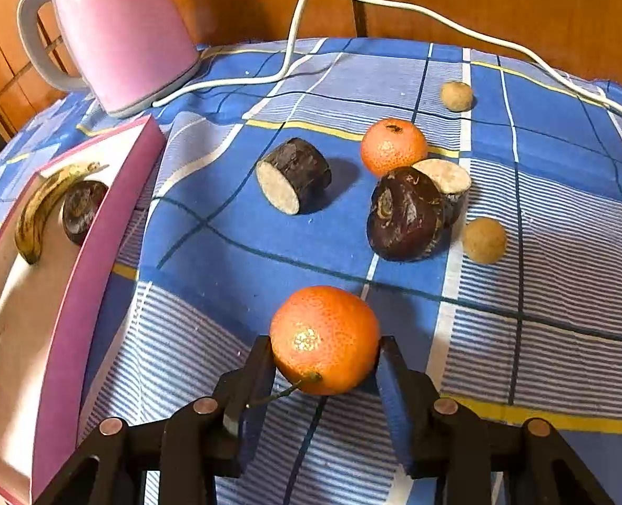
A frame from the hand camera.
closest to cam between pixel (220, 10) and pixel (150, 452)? pixel (150, 452)
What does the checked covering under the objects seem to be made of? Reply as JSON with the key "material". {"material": "fabric"}
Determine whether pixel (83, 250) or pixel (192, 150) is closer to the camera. pixel (83, 250)
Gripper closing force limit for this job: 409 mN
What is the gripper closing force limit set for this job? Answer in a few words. 409 mN
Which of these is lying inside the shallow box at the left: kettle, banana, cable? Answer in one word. banana
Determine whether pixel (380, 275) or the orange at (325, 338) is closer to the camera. the orange at (325, 338)
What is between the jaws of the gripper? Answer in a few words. an orange citrus fruit
